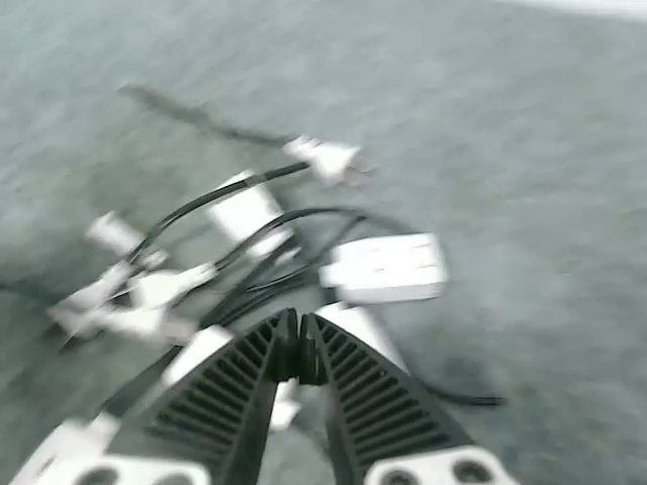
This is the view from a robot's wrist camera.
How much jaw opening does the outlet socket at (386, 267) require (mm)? 34
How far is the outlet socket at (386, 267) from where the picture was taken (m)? 0.227
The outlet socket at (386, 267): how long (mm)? 69
